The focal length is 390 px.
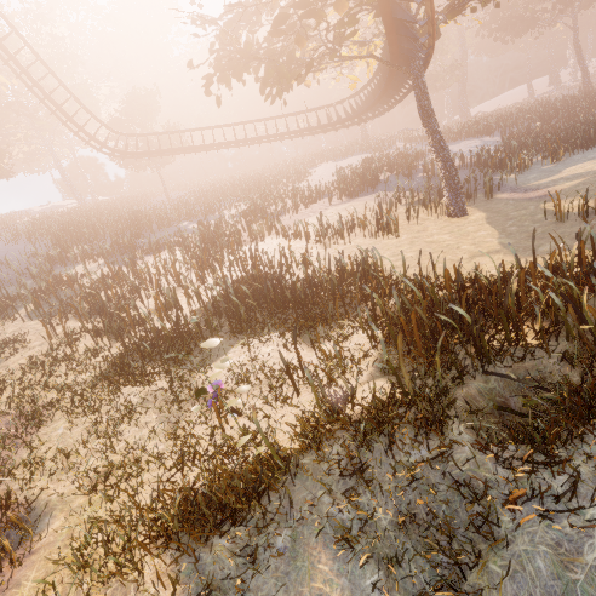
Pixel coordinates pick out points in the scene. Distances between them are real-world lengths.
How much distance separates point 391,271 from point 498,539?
9470 mm

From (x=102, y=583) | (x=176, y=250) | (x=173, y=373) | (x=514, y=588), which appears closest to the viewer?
(x=514, y=588)

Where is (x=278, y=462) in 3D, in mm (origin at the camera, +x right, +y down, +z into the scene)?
(-302, 2480, 5836)

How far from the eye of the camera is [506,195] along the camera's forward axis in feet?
58.3

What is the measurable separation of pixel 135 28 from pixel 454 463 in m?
79.0

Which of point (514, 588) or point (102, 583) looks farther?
point (102, 583)

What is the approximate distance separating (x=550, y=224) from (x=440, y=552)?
1230 centimetres

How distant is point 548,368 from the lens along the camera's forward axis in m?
6.54

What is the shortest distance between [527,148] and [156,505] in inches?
1086

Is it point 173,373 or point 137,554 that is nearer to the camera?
point 137,554

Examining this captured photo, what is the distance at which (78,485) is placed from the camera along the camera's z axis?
7289 mm

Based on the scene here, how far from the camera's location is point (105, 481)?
22.1ft

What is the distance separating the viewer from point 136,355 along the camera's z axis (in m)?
11.4

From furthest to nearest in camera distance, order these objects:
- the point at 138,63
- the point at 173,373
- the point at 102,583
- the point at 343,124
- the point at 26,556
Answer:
the point at 138,63, the point at 343,124, the point at 173,373, the point at 26,556, the point at 102,583

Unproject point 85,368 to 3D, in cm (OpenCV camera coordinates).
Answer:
(-609, 203, 1102)

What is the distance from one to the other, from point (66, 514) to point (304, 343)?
613 cm

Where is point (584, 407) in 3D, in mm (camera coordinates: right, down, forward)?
(3686, 1412, 5026)

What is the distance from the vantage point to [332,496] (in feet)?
17.1

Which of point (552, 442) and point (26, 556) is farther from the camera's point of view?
point (26, 556)

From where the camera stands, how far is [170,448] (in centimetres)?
778

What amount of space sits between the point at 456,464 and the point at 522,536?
2.92 feet

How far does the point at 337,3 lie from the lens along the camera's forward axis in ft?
39.7

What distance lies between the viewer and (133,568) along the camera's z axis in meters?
4.86
